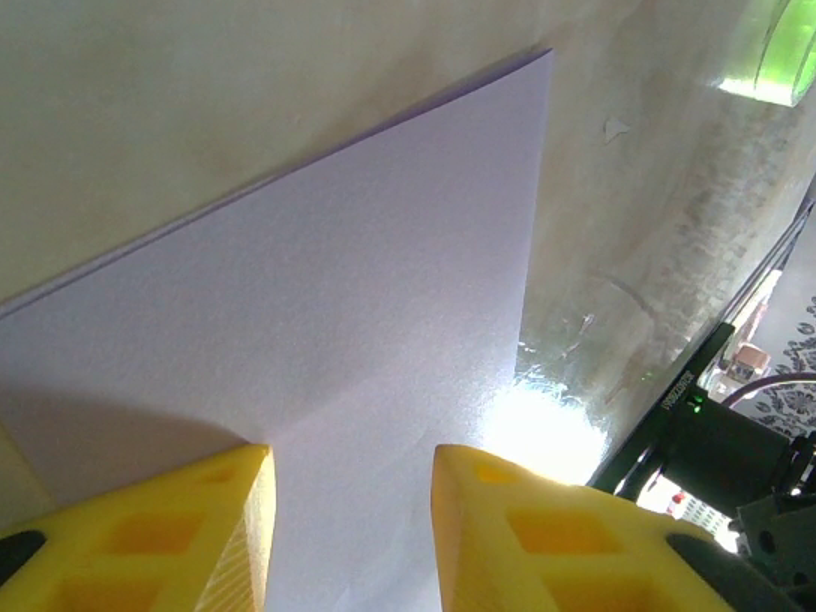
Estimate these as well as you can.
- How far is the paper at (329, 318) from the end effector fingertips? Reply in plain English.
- The gap from the gripper tips to the paper at (329, 318) is around 25 millimetres.
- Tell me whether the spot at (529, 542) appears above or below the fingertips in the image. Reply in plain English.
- In the image, the spot at (529, 542) is below the fingertips.
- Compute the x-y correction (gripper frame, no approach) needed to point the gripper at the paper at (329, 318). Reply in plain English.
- The alignment correction needed for the paper at (329, 318) in the gripper's frame is 4 millimetres left and 23 millimetres up.
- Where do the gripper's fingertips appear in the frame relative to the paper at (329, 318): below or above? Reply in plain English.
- The gripper's fingertips appear below the paper at (329, 318) in the frame.
